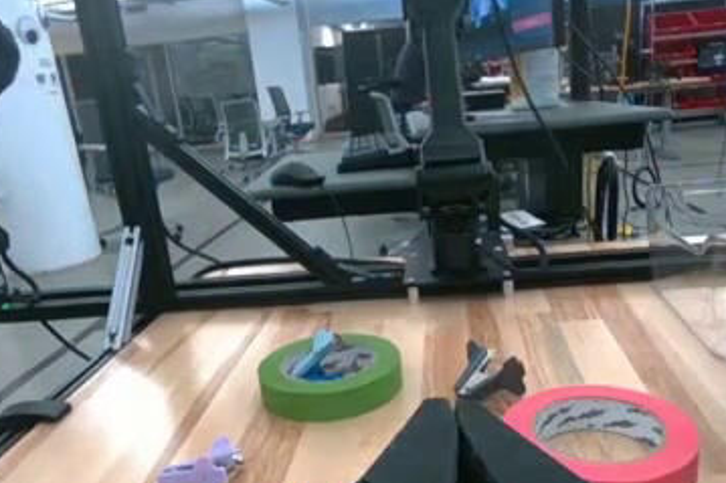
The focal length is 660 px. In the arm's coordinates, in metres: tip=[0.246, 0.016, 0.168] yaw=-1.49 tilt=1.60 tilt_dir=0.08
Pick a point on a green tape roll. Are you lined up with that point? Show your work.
Green tape roll: pixel (306, 401)
Going straight down, the gripper lands: below the image
Error right in the image ≈ -0.091 m
Error up in the image ≈ 0.360 m
Image right, in the arm's axes = (cos(yaw), sin(yaw)) = (cos(-1.49), sin(-1.49)) = (0.081, -0.997)
Image up, in the arm's axes = (-sin(yaw), cos(yaw)) = (0.997, 0.081)
Move = error right × image right + error up × image up = -0.091 × (0.081, -0.997) + 0.360 × (0.997, 0.081) = (0.352, 0.120) m
Target = tip + move = (0.246, 0.016) + (0.352, 0.120) = (0.598, 0.136) m
Distance to move = √(0.352² + 0.120²) = 0.372 m
Lined up (within 0.02 m)? 0.372 ≥ 0.02, so no
